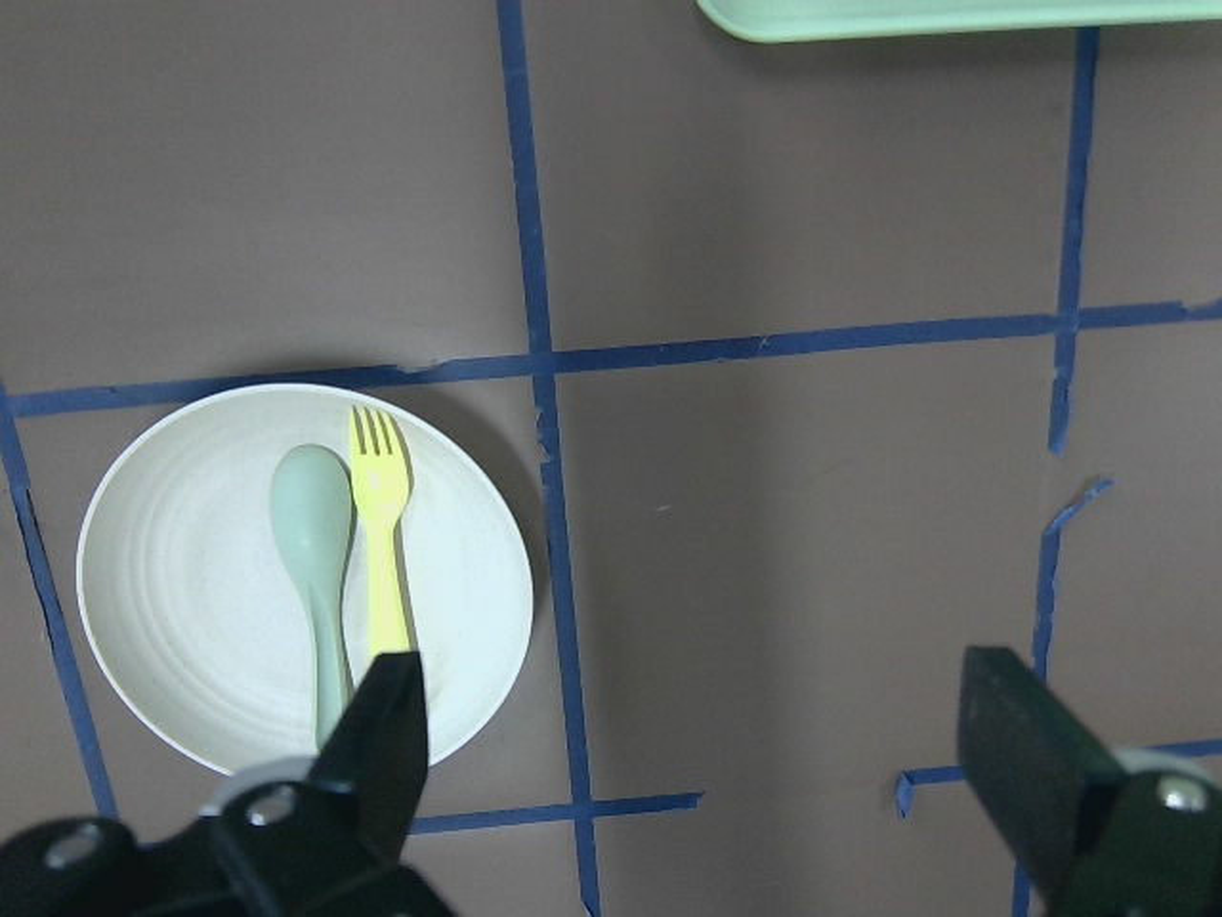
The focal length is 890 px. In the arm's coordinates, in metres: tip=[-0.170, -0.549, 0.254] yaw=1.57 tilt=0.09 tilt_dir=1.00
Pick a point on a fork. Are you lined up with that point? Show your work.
Fork: pixel (375, 440)
Where the gripper would land: (622, 399)
Offset right in the image ≈ -0.111 m
Offset up in the image ≈ -0.014 m
Image right, in the arm's axes = (cos(yaw), sin(yaw)) = (cos(1.57), sin(1.57)) = (0.001, 1.000)
Image up, in the arm's axes = (-sin(yaw), cos(yaw)) = (-1.000, 0.001)
Move = offset right × image right + offset up × image up = -0.111 × (0.001, 1.000) + (-0.014) × (-1.000, 0.001) = (0.014, -0.111) m
Target = tip + move = (-0.170, -0.549) + (0.014, -0.111) = (-0.156, -0.660) m
Length of the move = √(0.014² + (-0.111)²) = 0.112 m
Lined up (within 0.02 m)? 0.112 ≥ 0.02, so no
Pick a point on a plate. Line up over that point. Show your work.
Plate: pixel (197, 629)
Where the gripper would land: (622, 399)
Offset right in the image ≈ -0.206 m
Offset up in the image ≈ -0.107 m
Image right, in the arm's axes = (cos(yaw), sin(yaw)) = (cos(1.57), sin(1.57)) = (0.001, 1.000)
Image up, in the arm's axes = (-sin(yaw), cos(yaw)) = (-1.000, 0.001)
Move = offset right × image right + offset up × image up = -0.206 × (0.001, 1.000) + (-0.107) × (-1.000, 0.001) = (0.107, -0.206) m
Target = tip + move = (-0.170, -0.549) + (0.107, -0.206) = (-0.063, -0.755) m
Length of the move = √(0.107² + (-0.206)²) = 0.232 m
Lined up to begin with (within 0.02 m)? 0.232 ≥ 0.02, so no
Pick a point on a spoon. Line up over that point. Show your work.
Spoon: pixel (312, 495)
Where the gripper would land: (622, 399)
Offset right in the image ≈ -0.140 m
Offset up in the image ≈ -0.038 m
Image right, in the arm's axes = (cos(yaw), sin(yaw)) = (cos(1.57), sin(1.57)) = (0.001, 1.000)
Image up, in the arm's axes = (-sin(yaw), cos(yaw)) = (-1.000, 0.001)
Move = offset right × image right + offset up × image up = -0.140 × (0.001, 1.000) + (-0.038) × (-1.000, 0.001) = (0.038, -0.140) m
Target = tip + move = (-0.170, -0.549) + (0.038, -0.140) = (-0.132, -0.689) m
Length of the move = √(0.038² + (-0.140)²) = 0.145 m
Lined up to begin with (within 0.02 m)? 0.145 ≥ 0.02, so no
